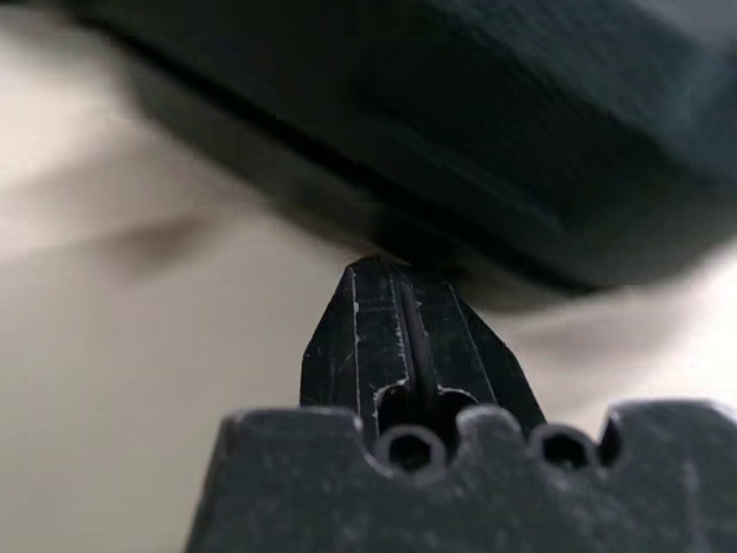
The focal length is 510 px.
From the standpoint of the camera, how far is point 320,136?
0.069 metres

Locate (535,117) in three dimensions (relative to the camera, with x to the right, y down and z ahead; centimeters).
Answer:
(1.9, -1.8, 5.8)

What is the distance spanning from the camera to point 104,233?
0.309 ft

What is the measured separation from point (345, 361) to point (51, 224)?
65mm

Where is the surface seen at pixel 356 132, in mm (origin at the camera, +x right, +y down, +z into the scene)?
(-2, -19, 66)

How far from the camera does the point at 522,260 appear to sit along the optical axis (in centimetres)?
7.1

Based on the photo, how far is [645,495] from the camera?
0.049 m

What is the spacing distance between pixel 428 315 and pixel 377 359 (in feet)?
0.040

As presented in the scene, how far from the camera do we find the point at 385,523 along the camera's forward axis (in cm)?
4.6

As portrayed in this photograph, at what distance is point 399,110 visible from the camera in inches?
2.45

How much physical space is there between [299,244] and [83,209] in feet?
0.135

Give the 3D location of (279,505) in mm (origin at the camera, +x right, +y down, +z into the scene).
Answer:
(-8, 21, 47)

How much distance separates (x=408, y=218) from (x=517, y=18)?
30 millimetres

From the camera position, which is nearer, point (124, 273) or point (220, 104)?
point (220, 104)

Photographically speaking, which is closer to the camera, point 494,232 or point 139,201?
point 494,232

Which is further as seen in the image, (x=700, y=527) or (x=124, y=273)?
(x=124, y=273)

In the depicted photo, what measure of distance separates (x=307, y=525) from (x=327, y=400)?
17mm

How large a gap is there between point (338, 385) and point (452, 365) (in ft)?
0.047

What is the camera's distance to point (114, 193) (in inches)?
3.82

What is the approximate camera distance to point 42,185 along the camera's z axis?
0.094 m

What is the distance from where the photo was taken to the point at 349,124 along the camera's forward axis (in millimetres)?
66

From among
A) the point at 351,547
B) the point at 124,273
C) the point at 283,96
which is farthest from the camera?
the point at 124,273

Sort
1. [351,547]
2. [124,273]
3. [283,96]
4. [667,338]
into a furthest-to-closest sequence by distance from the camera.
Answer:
[667,338] → [124,273] → [283,96] → [351,547]
